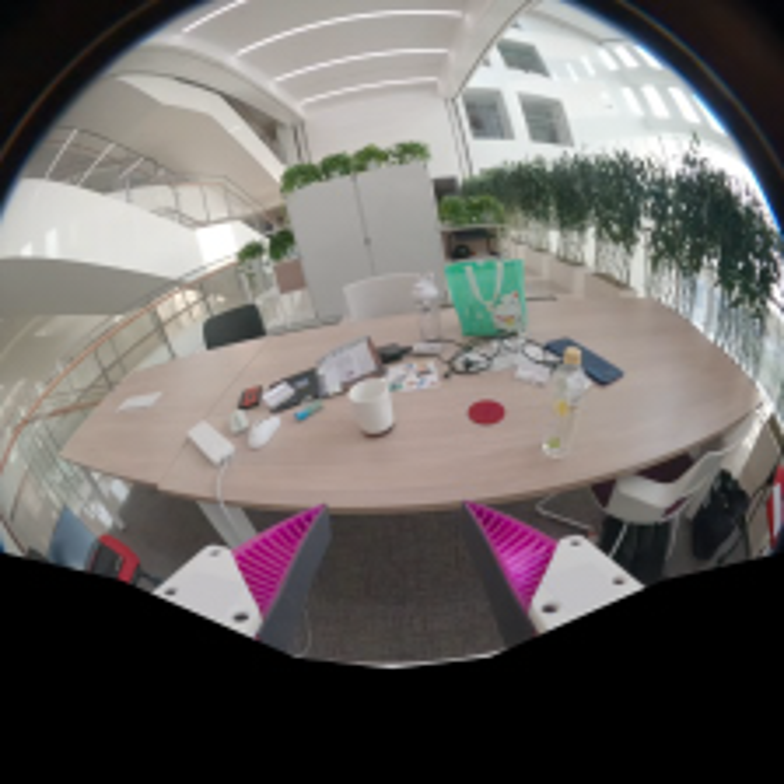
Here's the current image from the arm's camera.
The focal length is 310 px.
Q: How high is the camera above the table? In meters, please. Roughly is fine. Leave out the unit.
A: 0.46
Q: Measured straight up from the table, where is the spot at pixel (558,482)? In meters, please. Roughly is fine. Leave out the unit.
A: 0.00
